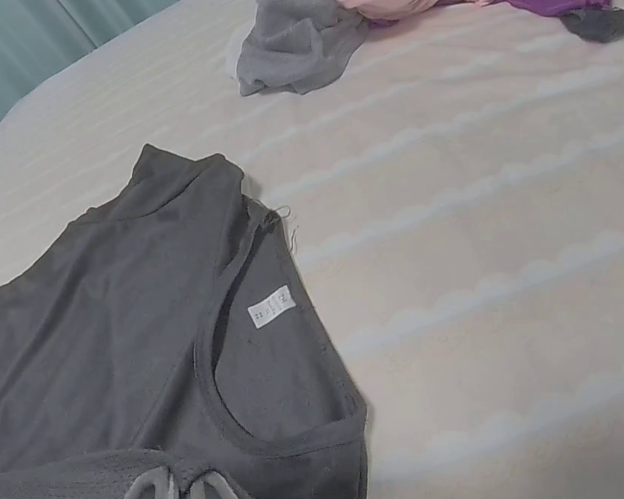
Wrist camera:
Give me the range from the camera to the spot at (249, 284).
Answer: 28.6 centimeters.
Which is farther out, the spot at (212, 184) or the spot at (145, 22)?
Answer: Probably the spot at (145, 22).
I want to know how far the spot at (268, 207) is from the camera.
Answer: I'd estimate 33.7 centimeters.
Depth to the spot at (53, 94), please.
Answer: 94.9 centimeters.
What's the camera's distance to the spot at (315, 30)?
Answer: I'd say 42.1 centimeters.
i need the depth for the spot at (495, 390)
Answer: I'd say 20.5 centimeters.
